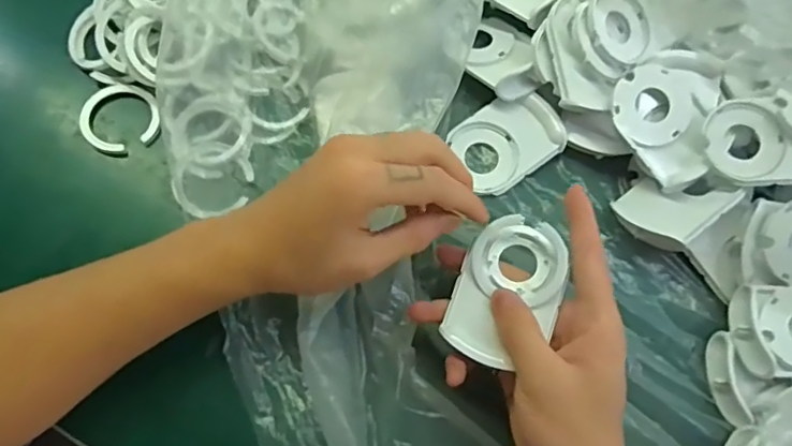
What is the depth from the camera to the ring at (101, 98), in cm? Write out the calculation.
Opposite edges: (78, 119), (160, 119)
Real size across the view ≈ 5.5 cm
Apparent size = 160 - 78 = 82 px
Focal length ≈ 600 px
Distance = focal length × real size / apparent size = 600 × 5.5 / 82 = 40.2 cm
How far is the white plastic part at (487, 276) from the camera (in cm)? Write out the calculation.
Opposite edges: (540, 221), (487, 365)
Real size across the view ≈ 8.4 cm
Apparent size = √((540 - 487)² + (365 - 221)²) = 153 px
Distance = focal length × real size / apparent size = 600 × 8.4 / 153 = 32.9 cm
